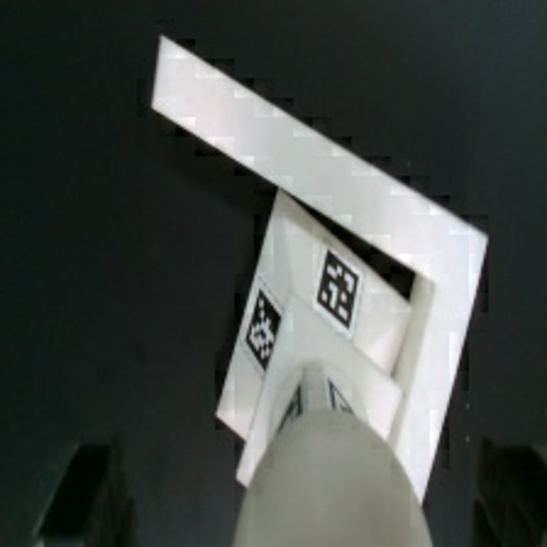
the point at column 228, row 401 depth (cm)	22.9
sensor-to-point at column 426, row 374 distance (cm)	20.2
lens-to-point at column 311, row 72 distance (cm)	21.7
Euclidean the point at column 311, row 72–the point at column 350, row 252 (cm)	6.1
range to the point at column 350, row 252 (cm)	21.5
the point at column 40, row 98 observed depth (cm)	22.4
